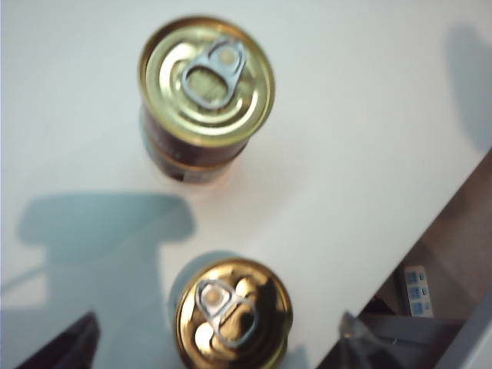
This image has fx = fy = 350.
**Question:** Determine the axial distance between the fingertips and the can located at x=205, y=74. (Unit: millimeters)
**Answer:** ~74 mm

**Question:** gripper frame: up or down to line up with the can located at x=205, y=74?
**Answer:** up

